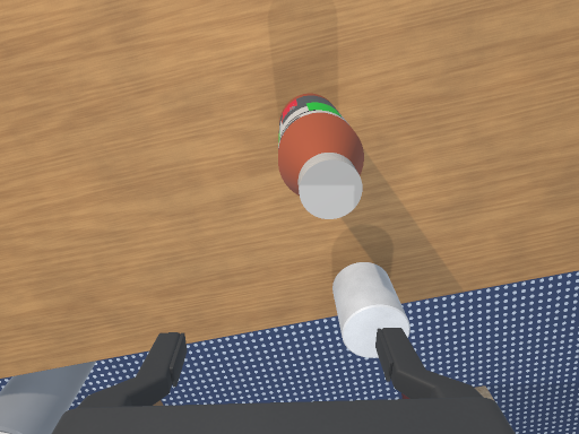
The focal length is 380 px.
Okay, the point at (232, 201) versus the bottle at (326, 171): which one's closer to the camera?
The bottle at (326, 171).
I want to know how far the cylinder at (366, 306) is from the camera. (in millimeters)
322 millimeters.
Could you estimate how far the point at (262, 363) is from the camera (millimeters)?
1503 millimeters.
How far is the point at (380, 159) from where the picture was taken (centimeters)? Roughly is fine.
34 centimeters.
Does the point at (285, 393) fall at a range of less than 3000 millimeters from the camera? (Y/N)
Y.
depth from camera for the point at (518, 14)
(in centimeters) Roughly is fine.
29 centimeters.
